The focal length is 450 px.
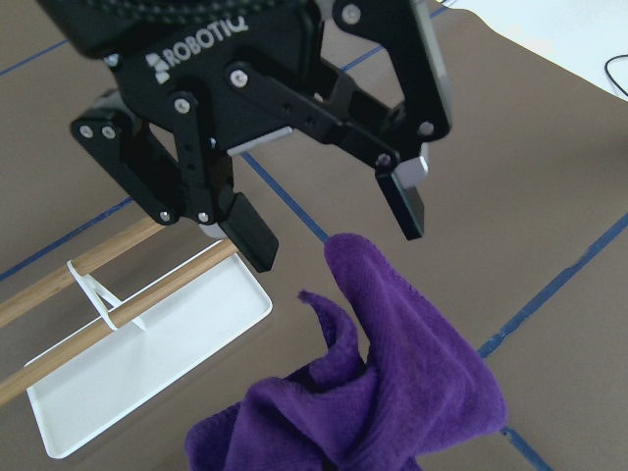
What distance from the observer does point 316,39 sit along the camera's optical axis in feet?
0.478

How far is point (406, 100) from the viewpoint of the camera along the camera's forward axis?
15.2 centimetres

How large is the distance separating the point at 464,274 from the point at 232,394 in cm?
25.7

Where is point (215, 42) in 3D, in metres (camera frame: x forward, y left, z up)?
(0.145, 0.032, 0.061)

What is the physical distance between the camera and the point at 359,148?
0.545 feet

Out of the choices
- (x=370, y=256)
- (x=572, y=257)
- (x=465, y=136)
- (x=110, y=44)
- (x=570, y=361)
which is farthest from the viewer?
(x=465, y=136)

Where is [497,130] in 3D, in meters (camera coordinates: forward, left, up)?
(0.558, -0.225, 0.127)

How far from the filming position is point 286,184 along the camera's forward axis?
1.809 ft

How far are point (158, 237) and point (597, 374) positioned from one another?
18.34 inches

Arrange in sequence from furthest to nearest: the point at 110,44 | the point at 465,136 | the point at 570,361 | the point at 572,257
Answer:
the point at 465,136 → the point at 572,257 → the point at 570,361 → the point at 110,44

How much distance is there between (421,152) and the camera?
6.49 inches

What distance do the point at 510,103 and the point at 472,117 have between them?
5.4 centimetres

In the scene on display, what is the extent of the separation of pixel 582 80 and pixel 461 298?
1.178 ft

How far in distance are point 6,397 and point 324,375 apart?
0.310 metres

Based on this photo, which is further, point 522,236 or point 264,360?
point 522,236

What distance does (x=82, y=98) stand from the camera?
2.261 feet

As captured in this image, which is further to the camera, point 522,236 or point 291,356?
point 522,236

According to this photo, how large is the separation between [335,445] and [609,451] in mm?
330

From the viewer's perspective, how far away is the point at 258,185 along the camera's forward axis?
55.5 centimetres

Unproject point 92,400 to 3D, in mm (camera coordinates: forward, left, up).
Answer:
(436, 214, -161)

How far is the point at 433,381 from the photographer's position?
0.158m

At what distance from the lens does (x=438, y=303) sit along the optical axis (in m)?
0.448
